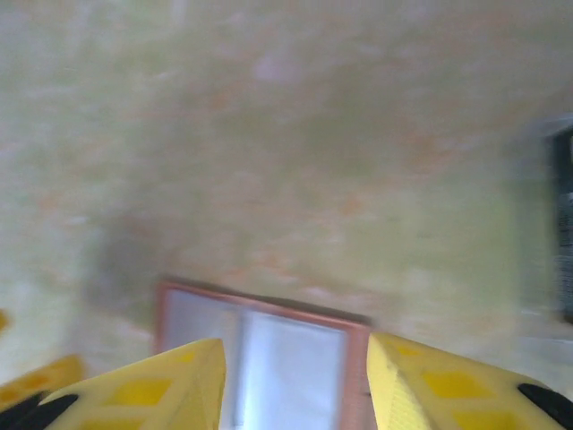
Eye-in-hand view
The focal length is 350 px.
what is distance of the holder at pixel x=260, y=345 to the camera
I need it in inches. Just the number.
9.0
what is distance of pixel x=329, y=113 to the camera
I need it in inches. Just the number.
8.4
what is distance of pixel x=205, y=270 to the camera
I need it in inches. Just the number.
9.9
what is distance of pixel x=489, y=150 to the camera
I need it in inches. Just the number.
7.0
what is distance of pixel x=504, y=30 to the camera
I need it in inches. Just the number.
6.9
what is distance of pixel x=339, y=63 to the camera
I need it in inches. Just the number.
8.3
